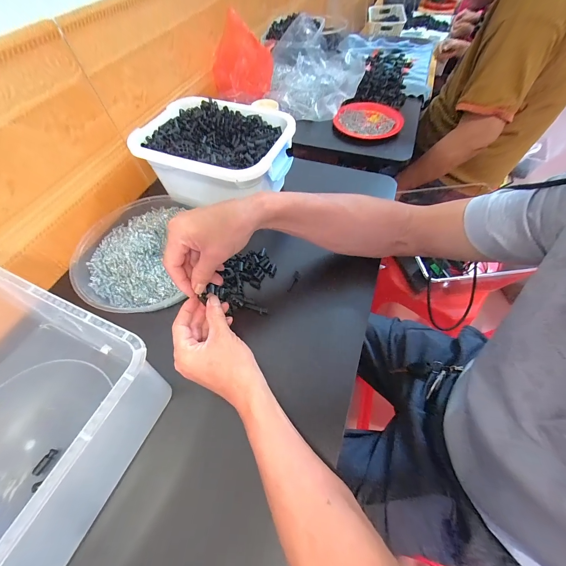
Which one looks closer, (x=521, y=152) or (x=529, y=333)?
(x=529, y=333)

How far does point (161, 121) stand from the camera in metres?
0.457

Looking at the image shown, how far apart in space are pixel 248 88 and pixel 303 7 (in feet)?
3.621

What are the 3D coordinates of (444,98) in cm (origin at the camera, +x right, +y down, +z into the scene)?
(45.0, -51.5, 69.6)

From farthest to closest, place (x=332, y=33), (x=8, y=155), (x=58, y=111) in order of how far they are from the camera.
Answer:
(x=332, y=33), (x=58, y=111), (x=8, y=155)

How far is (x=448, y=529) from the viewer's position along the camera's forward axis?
347 millimetres

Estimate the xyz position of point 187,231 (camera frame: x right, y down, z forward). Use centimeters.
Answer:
(-9.8, -5.3, 25.6)

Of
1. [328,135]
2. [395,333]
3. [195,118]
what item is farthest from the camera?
[328,135]

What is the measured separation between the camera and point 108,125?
0.432 meters

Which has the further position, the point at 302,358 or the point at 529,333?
the point at 302,358

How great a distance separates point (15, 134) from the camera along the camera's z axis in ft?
1.085

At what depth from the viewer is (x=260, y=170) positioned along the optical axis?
0.372 m

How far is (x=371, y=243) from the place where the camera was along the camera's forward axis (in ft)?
1.192

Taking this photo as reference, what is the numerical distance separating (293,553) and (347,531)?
0.160 feet

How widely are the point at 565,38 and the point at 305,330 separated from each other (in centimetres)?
75.4

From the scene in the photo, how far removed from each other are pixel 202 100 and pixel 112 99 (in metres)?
0.152

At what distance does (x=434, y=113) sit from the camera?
0.753m

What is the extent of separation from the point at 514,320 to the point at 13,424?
0.602 metres

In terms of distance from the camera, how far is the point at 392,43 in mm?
872

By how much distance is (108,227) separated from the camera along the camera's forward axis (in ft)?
1.469

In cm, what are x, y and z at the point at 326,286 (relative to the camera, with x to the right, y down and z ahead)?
(7.7, 0.6, 44.0)

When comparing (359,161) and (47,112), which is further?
(359,161)

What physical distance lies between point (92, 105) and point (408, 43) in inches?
41.59
